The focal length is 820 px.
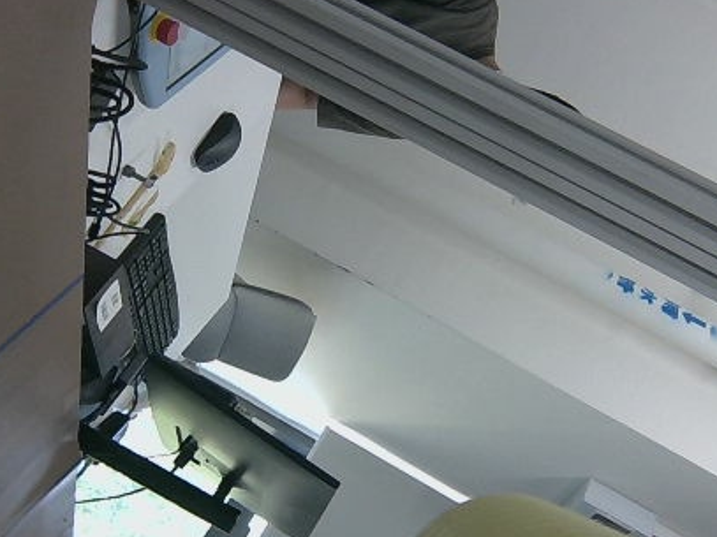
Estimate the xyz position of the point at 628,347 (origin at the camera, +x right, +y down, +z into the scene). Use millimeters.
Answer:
(844, 249, 2574)

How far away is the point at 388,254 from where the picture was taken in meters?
2.585

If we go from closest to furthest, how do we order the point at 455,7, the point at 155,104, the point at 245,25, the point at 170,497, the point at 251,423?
the point at 245,25
the point at 155,104
the point at 251,423
the point at 170,497
the point at 455,7

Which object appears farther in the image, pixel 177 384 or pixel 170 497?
pixel 170 497

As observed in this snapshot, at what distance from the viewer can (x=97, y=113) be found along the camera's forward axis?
2.546 ft

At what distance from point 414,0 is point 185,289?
2.315 ft

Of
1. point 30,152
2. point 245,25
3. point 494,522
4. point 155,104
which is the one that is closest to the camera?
point 494,522

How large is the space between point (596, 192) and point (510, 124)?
69mm

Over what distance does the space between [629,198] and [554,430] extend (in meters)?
2.166

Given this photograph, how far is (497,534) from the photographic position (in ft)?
0.585

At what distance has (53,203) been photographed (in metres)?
0.733

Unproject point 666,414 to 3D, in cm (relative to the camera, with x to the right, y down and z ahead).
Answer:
(92.2, 43.8, 245.5)

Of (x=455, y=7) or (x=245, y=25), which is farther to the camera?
(x=455, y=7)

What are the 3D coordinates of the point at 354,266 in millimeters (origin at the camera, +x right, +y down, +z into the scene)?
(-11, -5, 2528)

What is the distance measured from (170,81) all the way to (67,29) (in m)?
0.378

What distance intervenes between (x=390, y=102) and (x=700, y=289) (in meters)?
0.235

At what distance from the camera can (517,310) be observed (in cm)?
256.6

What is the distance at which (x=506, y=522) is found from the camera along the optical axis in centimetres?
18.2

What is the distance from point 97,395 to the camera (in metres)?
1.300

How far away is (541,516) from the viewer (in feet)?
0.596

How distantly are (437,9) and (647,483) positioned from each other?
1657 millimetres

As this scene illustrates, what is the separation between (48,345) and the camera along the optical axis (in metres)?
0.870

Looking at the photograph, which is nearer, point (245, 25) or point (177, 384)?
point (245, 25)
